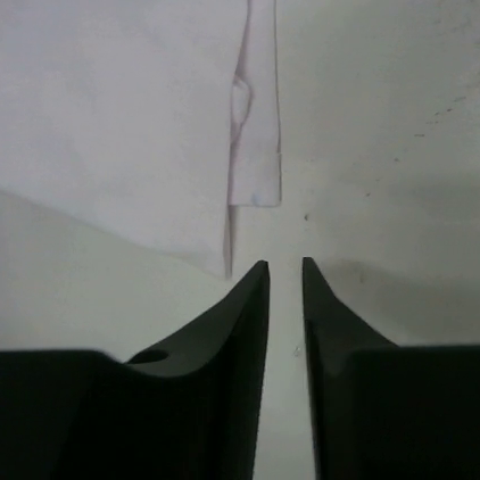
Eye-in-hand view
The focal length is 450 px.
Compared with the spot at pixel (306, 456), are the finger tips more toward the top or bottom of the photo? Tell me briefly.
The finger tips are closer to the top edge than the spot at pixel (306, 456).
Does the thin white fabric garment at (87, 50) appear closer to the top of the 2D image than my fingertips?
Yes.
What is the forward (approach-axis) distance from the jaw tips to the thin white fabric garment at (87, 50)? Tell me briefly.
The thin white fabric garment at (87, 50) is 15.6 centimeters ahead.
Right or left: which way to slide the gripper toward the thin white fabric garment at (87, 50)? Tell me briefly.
Should be left.
